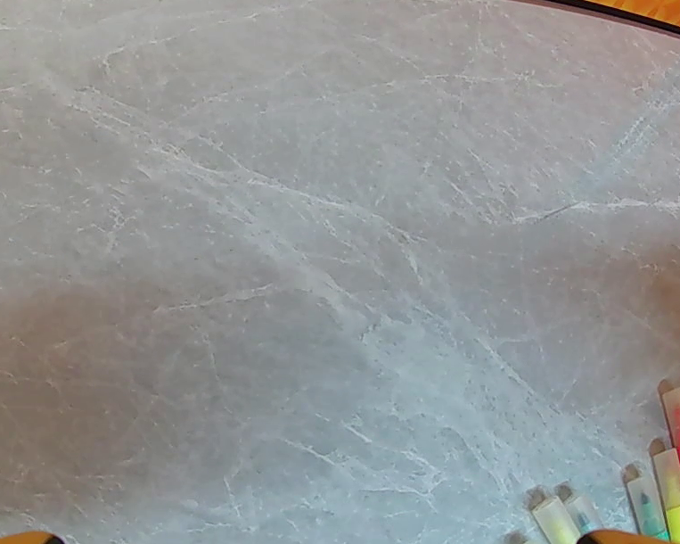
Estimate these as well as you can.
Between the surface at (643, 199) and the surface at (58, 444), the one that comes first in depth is the surface at (58, 444).
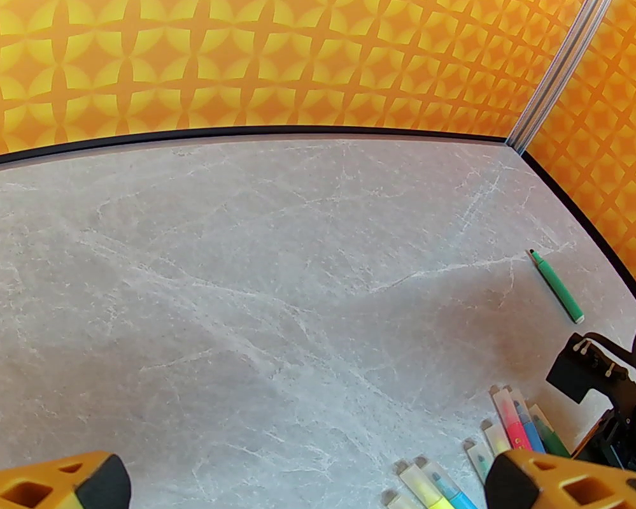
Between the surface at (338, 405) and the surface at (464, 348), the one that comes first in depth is the surface at (338, 405).
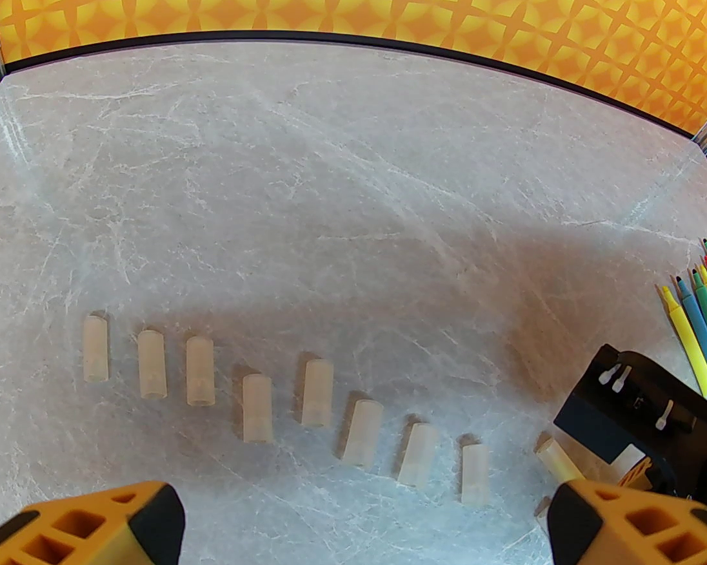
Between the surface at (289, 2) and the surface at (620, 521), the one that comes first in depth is the surface at (620, 521).
